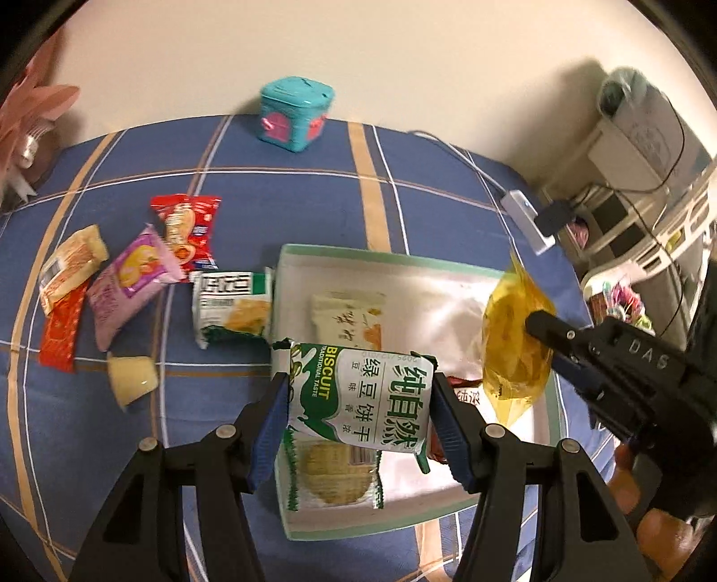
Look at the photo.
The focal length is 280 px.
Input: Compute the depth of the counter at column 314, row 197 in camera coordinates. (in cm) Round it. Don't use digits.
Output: Twenty-nine centimetres.
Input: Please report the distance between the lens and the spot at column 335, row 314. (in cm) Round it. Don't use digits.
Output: Twenty-two centimetres.
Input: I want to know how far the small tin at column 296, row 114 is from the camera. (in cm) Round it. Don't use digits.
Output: Twenty-six centimetres.
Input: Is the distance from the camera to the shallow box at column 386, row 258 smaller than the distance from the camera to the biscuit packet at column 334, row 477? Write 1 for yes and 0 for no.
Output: 0
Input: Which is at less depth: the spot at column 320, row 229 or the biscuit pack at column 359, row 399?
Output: The biscuit pack at column 359, row 399.
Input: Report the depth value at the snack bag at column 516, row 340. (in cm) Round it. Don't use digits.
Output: Fifteen centimetres.
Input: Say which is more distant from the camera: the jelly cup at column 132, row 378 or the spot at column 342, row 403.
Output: The jelly cup at column 132, row 378.
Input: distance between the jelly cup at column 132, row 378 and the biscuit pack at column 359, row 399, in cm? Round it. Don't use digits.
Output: Seventeen centimetres.
